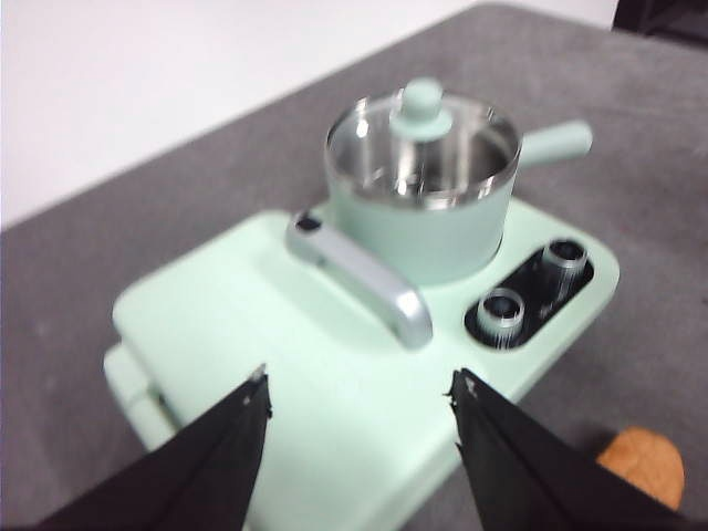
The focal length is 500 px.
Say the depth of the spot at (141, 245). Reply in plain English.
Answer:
Its depth is about 0.569 meters.
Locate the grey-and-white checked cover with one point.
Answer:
This photo doesn't show any grey-and-white checked cover.
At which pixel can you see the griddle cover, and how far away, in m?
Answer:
(278, 366), 0.332 meters
